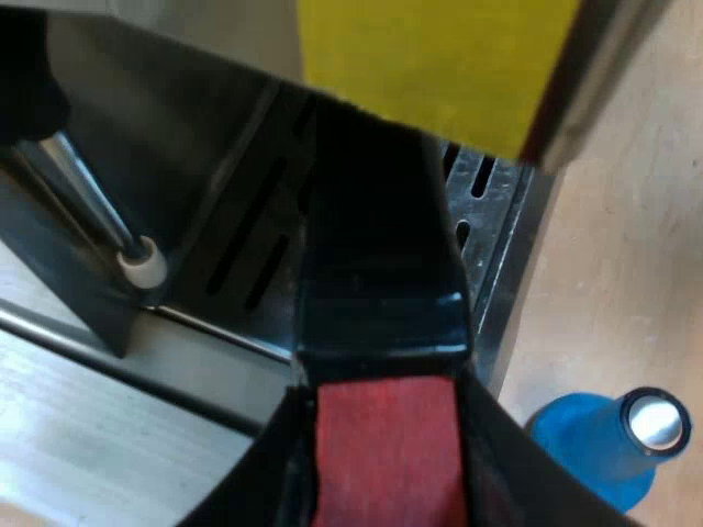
Operator: Is the blue tamper @ x=600, y=450 less than 60 cm from the camera? Write 1 for yes and 0 for no.
Robot: 1
Operator: Which is at less depth: pixel x=656, y=450 or the pale tabletop @ x=647, y=275?
Robot: pixel x=656, y=450
Operator: How far is pixel x=89, y=437 from where the picture was taken in cm?
Robot: 22.8
Operator: Would you say pixel x=348, y=43 or pixel x=51, y=310 is farther from the camera?
Robot: pixel x=51, y=310
Operator: Estimate how far from the lens pixel x=40, y=247 is. (Unit: cm)
Robot: 18.1
Operator: Which one's further back, pixel x=213, y=194 or pixel x=683, y=268?
Robot: pixel x=683, y=268
